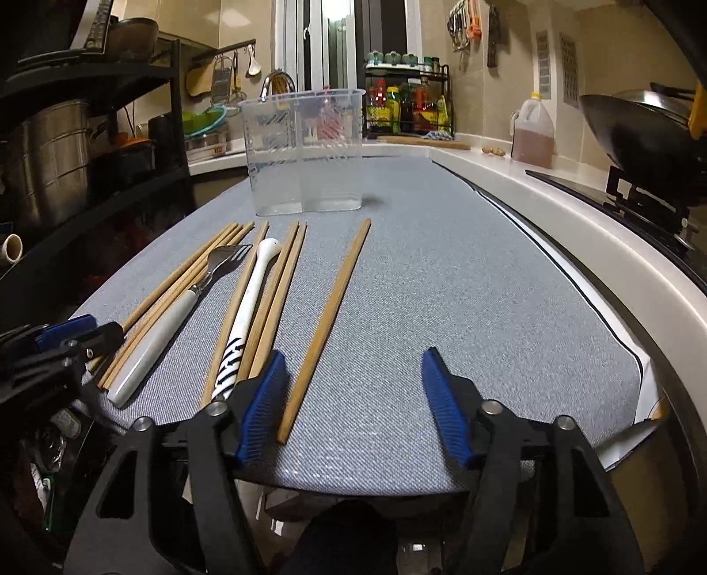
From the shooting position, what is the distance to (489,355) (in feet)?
0.415

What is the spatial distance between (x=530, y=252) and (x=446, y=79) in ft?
3.880

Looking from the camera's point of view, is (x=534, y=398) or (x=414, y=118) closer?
(x=534, y=398)

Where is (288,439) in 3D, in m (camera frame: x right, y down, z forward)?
(-0.026, 0.060, 0.094)

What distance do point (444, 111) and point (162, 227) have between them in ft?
4.091

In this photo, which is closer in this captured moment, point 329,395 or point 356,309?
point 329,395

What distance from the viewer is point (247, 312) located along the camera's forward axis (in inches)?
6.02

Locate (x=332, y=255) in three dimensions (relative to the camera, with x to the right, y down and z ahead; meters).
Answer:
(-0.017, -0.029, 0.225)

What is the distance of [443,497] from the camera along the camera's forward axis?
0.074 m

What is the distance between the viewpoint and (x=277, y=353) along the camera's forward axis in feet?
0.379

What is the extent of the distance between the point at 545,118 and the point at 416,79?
2.280 feet

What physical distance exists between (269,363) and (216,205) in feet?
1.280

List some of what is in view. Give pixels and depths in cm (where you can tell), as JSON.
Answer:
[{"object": "clear container", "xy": [305, 150]}, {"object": "grey cloth", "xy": [442, 274], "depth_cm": 19.5}]

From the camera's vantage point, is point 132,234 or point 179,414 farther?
point 132,234

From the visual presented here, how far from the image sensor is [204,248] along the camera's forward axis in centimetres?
23.8

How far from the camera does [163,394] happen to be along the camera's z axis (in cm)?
10.6

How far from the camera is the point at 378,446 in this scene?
9.2cm

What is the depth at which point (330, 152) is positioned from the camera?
0.970 feet
